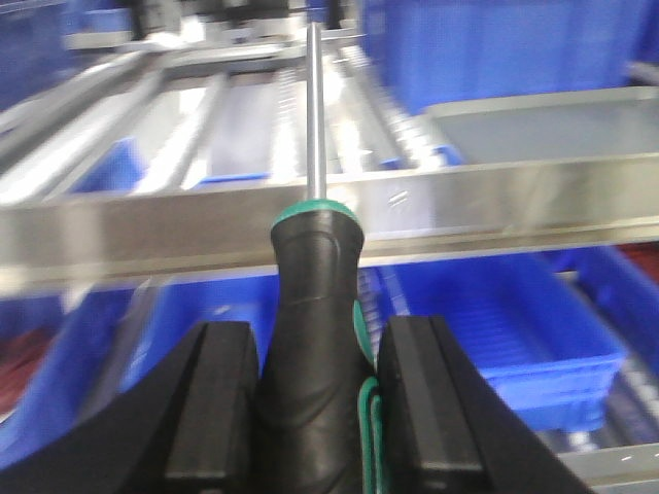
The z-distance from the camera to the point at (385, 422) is 0.09 m.
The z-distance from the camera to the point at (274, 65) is 1.15 m.
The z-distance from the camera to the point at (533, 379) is 0.80 m.
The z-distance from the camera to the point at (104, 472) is 0.06 m.
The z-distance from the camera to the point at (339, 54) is 1.28 m.
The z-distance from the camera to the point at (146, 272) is 0.50 m.
